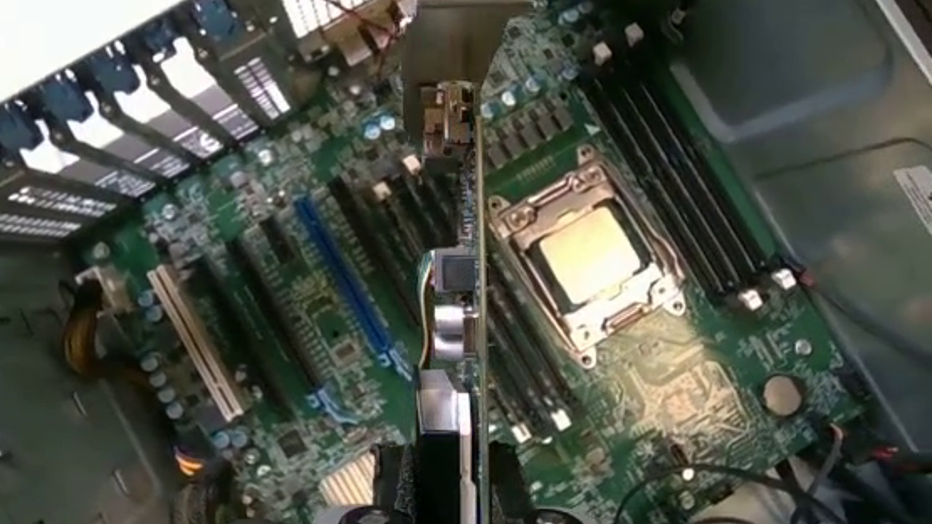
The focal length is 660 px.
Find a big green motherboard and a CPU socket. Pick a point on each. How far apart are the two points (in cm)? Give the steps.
Big green motherboard: at (296, 244), depth ≈ 35.0 cm
CPU socket: at (586, 247), depth ≈ 34.2 cm
Offset in the image plane ≈ 15.1 cm
Depth offset = 35.0 − 34.2 = 0.8 cm
Total distance = √(offset in the image plane² + depth offset²) = √(15.1² + 0.8²) = 15.1 cm
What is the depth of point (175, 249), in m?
0.351
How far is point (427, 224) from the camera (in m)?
0.348
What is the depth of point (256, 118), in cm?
32.7
